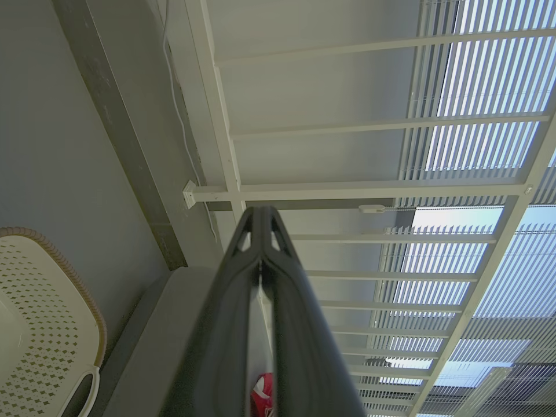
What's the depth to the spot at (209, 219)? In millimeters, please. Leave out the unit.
1103
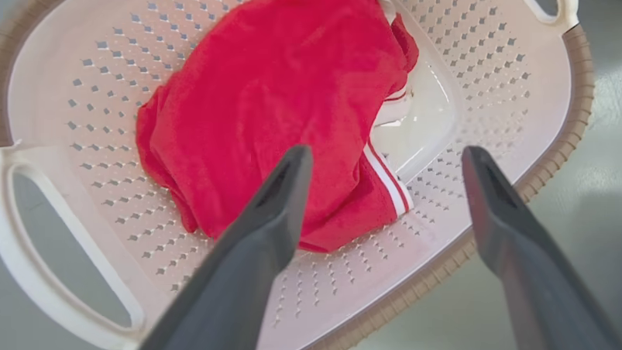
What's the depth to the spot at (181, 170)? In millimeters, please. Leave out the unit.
287
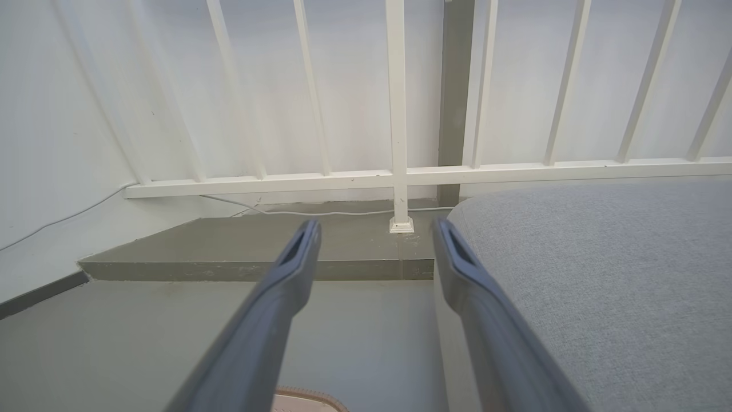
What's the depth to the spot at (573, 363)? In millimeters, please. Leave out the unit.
219
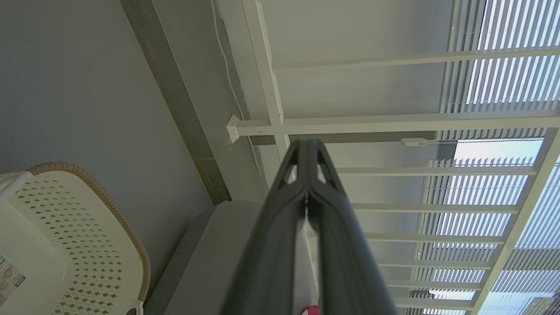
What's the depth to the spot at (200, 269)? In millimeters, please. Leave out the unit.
639
